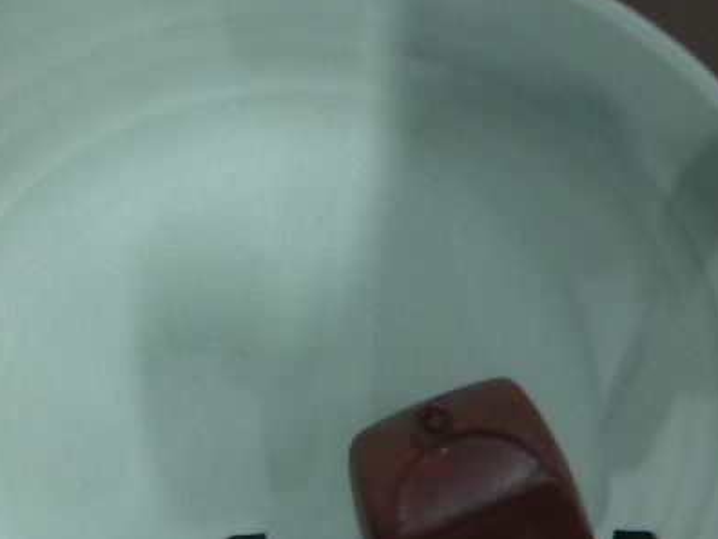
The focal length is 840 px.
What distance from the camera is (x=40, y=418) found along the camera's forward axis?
0.520ft

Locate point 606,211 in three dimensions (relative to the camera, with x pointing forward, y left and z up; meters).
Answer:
(0.150, -0.044, 0.010)

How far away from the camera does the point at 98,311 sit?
6.05 inches

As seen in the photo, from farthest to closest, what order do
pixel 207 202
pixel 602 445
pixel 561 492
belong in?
pixel 602 445
pixel 207 202
pixel 561 492

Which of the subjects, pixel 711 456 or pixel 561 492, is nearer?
pixel 561 492

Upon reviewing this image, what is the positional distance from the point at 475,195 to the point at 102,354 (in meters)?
0.075

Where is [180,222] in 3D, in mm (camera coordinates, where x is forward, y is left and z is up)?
(149, 32, 8)

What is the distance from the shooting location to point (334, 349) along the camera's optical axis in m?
0.160

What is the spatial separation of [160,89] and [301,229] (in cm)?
3.4

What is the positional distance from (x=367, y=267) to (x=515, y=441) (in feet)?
0.142

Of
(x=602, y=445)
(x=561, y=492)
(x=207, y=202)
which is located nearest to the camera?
(x=561, y=492)

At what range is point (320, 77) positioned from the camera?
14.0 centimetres

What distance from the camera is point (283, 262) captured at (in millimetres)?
153

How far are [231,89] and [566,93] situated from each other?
0.055m

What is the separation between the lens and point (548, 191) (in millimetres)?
150

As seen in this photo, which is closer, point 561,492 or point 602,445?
point 561,492

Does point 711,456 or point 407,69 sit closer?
point 407,69

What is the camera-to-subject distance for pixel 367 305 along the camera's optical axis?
0.158 metres

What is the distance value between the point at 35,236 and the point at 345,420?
6.7 cm

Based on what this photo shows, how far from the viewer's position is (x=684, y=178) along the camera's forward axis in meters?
0.139

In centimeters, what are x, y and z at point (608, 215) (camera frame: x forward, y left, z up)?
(15.0, -4.5, 1.0)

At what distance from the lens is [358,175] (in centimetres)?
14.9

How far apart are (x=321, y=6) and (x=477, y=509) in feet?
0.261
